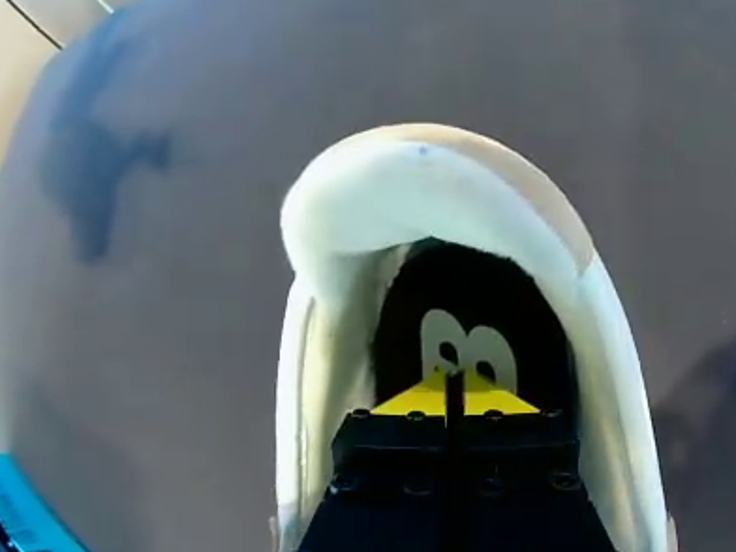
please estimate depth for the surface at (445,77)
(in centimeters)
18.9 cm
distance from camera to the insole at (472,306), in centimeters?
10.9 cm
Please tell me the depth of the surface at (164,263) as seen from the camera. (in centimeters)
23.4 cm
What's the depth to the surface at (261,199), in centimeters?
21.3 cm
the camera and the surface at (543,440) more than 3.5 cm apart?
Yes
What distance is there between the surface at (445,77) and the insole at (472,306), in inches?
5.5 in
